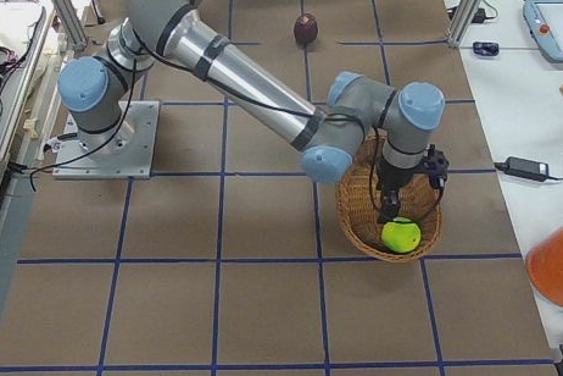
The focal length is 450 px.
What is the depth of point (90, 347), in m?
0.97
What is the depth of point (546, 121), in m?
1.36
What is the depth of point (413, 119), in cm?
75.1
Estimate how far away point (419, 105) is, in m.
0.73
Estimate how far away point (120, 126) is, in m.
1.14
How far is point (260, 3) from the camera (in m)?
1.51
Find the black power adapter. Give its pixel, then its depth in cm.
(518, 167), 125.3 cm
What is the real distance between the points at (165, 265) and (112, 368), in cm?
24.3
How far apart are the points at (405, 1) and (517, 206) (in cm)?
77.7
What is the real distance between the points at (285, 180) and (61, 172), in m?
0.59
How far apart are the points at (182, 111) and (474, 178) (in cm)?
81.5
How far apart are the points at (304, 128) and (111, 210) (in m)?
0.63
